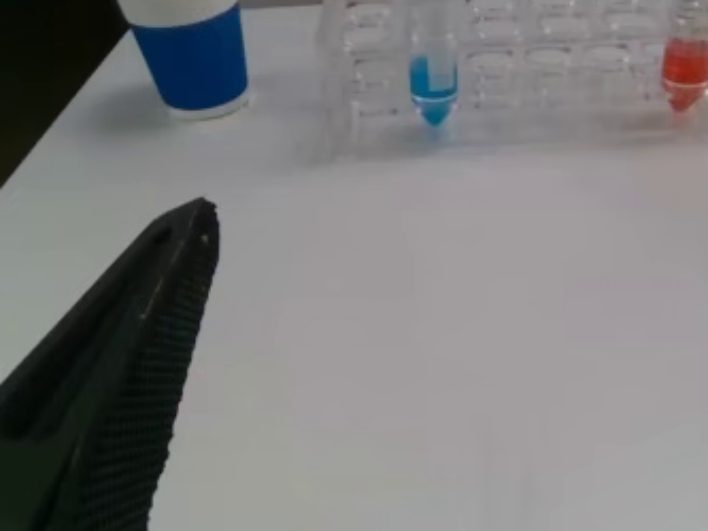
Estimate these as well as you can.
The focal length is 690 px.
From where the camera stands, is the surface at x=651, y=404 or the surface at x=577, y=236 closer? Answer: The surface at x=651, y=404.
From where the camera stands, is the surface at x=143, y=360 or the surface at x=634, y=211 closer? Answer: The surface at x=143, y=360.
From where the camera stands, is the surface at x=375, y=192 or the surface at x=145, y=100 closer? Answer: The surface at x=375, y=192.
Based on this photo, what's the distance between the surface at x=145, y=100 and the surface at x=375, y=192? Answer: Roughly 21.2 cm.
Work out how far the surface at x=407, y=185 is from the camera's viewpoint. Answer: Roughly 38.8 cm.
